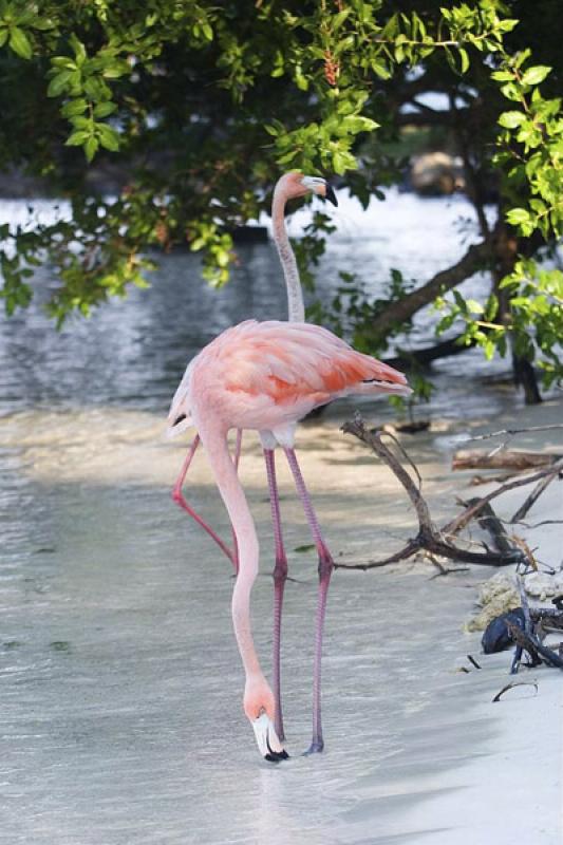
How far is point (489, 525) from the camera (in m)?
12.730
